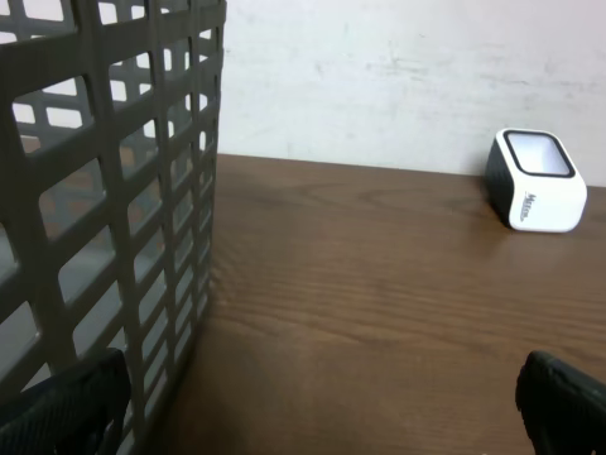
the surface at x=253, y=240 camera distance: 0.428 meters
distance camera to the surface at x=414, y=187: 0.553 meters
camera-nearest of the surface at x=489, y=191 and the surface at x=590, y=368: The surface at x=590, y=368
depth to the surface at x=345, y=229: 0.456 meters
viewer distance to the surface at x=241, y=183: 0.536 meters
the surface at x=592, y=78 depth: 0.520 meters
